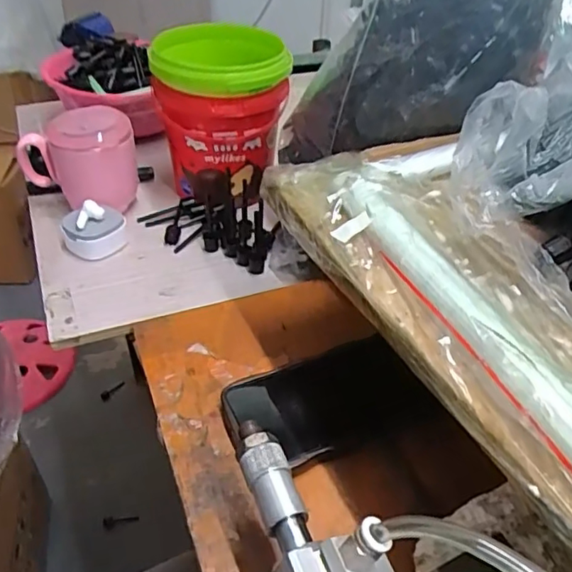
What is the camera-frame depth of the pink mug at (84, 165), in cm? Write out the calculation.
Opposite edges: (16, 157), (136, 157)
Physical size across the view ≈ 11.9 cm
Apparent size = 136 - 16 = 120 px
Focal length ≈ 570 px
Depth = focal length · physical size / apparent size = 570 · 11.9 / 120 = 56.5 cm
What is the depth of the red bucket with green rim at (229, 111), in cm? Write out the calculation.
Opposite edges: (213, 23), (213, 201)
Physical size across the view ≈ 18.7 cm
Apparent size = 201 - 23 = 178 px
Depth = focal length · physical size / apparent size = 570 · 18.7 / 178 = 59.9 cm
